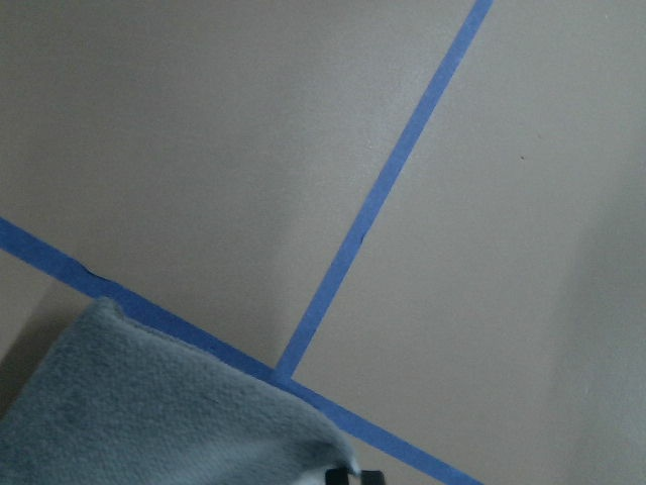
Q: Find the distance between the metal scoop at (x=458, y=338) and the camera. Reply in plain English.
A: I can't spot any metal scoop.
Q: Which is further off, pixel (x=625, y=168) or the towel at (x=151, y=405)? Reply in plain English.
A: From the camera's viewpoint, the farther of pixel (x=625, y=168) and the towel at (x=151, y=405) is pixel (x=625, y=168).
